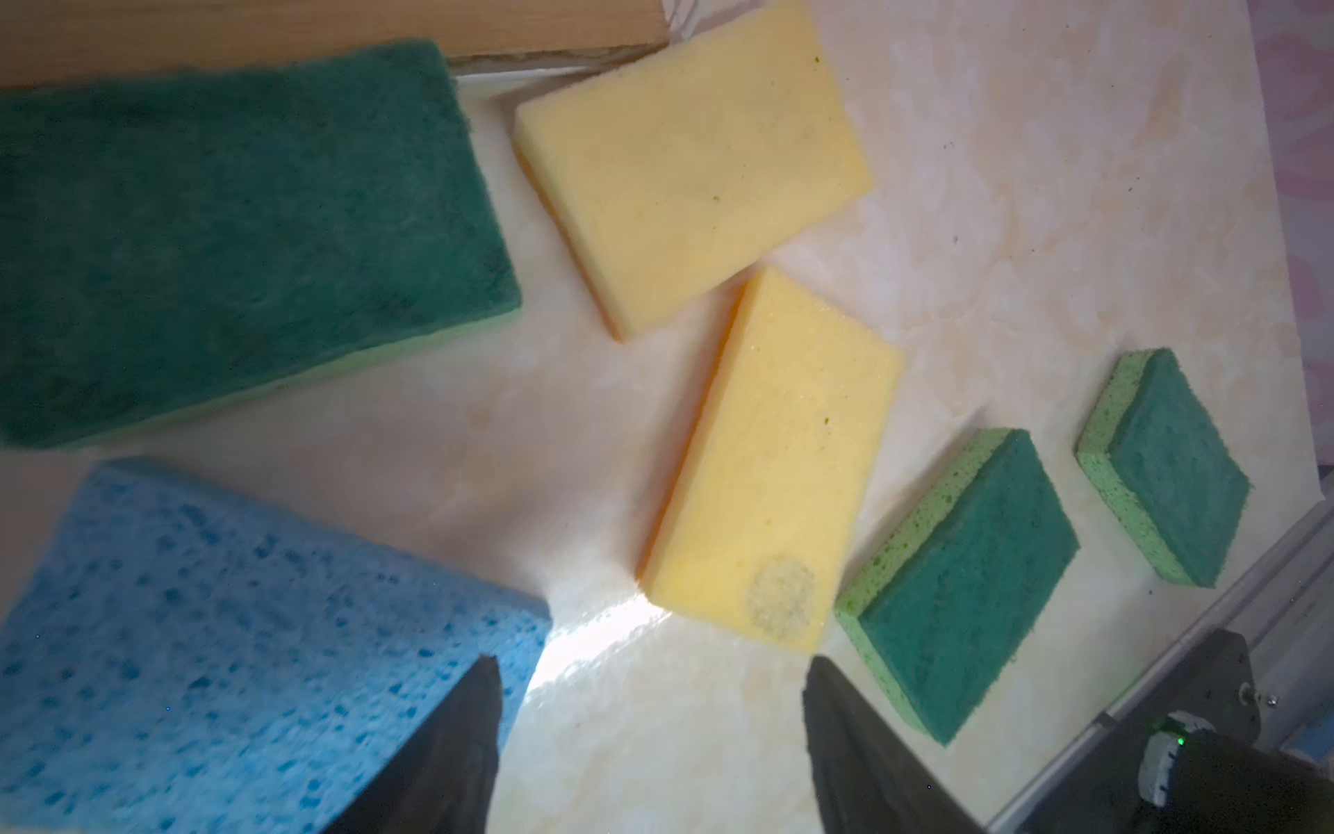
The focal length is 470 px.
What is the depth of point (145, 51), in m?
0.11
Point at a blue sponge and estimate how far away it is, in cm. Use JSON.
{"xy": [217, 635], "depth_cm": 11.5}
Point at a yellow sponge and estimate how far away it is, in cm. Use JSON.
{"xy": [772, 462], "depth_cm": 16.2}
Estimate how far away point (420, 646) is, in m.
0.13
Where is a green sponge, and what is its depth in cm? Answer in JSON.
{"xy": [231, 231], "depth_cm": 11.0}
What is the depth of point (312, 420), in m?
0.13
